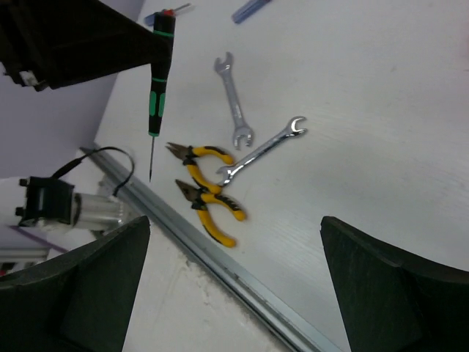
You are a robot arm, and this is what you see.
Current distance from fingertips to the green-handled screwdriver?
=> 159 millimeters
If the gripper were to line up with the longer wrench at x=290, y=131, would it shift left or right?
=> Right
please estimate depth for the longer wrench at x=290, y=131
=> 341 millimeters
